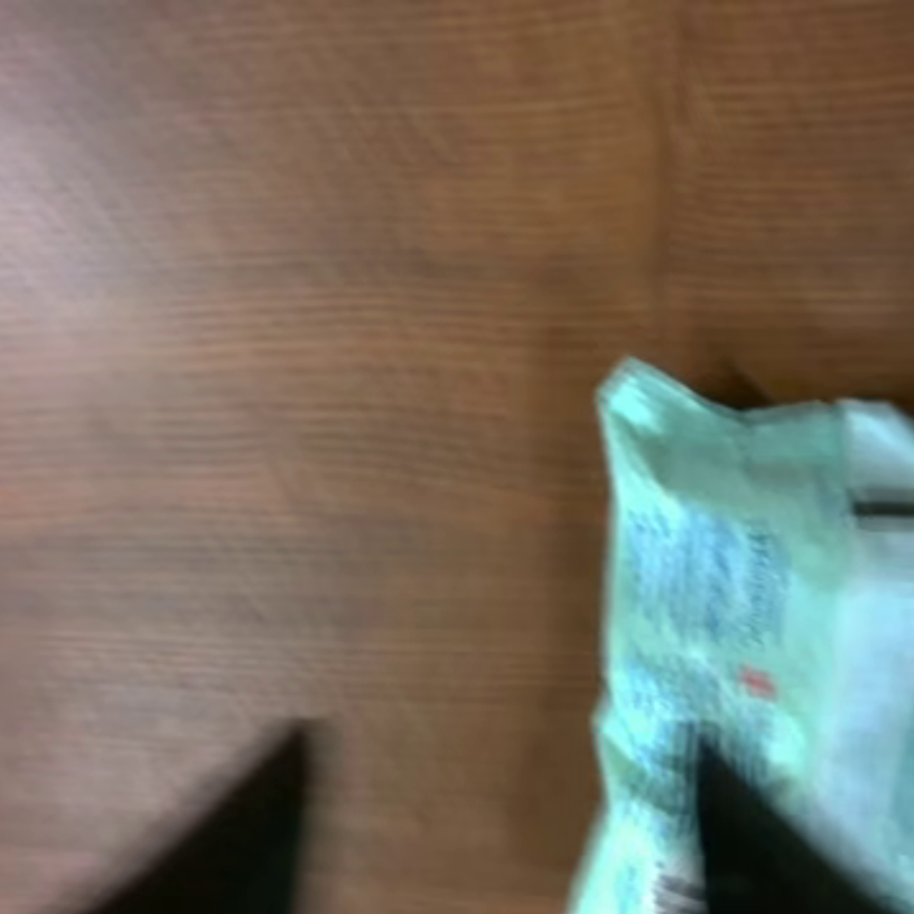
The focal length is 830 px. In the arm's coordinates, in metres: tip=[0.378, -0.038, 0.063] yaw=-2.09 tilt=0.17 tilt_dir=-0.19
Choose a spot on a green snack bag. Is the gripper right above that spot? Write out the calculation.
Green snack bag: pixel (859, 551)
Where the gripper would land: (521, 533)
Gap right in the picture ≈ 0.055 m
Gap up in the picture ≈ 0.010 m, after correcting for the viewing angle (in raw pixels, the point is below the landing spot)
Picture right, in the arm's axes = (cos(yaw), sin(yaw)) = (cos(-2.09), sin(-2.09)) = (-0.496, -0.868)
Picture up, in the arm's axes = (-sin(yaw), cos(yaw)) = (0.868, -0.496)
Move = gap right * picture right + gap up * picture up = 0.055 * (-0.496, -0.868) + 0.010 * (0.868, -0.496) = (-0.019, -0.053) m
New position = tip + move = (0.378, -0.038) + (-0.019, -0.053) = (0.359, -0.091) m
Distance to move = sqrt((-0.019)^2 + (-0.053)^2) = 0.056 m
Lined up (within 0.02 m)? 0.056 >= 0.02, so no
